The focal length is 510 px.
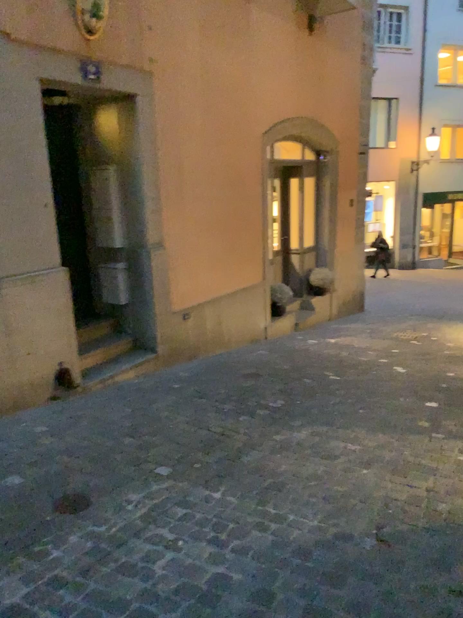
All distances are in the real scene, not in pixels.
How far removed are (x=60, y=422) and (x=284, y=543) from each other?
197 centimetres

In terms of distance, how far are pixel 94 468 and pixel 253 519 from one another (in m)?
1.03

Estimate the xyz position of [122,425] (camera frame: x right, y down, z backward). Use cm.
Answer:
(-76, 87, -361)

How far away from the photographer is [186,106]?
4.95 meters

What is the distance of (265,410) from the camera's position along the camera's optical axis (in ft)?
13.3

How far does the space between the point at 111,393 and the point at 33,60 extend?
2583 millimetres

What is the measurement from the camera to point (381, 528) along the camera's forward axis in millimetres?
2396

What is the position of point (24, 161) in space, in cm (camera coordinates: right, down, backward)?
(-148, -100, -365)

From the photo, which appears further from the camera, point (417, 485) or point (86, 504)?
point (417, 485)

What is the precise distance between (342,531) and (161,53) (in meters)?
4.21

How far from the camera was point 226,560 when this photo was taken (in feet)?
7.07

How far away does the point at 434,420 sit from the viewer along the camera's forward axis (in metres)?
3.88

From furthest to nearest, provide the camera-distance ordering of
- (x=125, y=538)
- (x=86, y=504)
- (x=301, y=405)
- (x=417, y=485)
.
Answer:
1. (x=301, y=405)
2. (x=417, y=485)
3. (x=86, y=504)
4. (x=125, y=538)

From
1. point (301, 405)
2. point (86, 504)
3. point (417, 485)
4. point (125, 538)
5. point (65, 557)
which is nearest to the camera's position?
point (65, 557)

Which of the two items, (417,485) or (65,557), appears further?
(417,485)

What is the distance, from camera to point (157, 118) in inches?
189

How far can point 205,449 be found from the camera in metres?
3.29

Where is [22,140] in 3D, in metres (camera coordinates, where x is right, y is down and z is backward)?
(-1.48, -1.15, -3.61)

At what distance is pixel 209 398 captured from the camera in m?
4.27

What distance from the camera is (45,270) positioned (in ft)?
12.8

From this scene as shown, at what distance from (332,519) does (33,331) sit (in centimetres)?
254

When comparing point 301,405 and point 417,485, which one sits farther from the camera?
point 301,405

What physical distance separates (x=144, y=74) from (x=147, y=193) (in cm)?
104
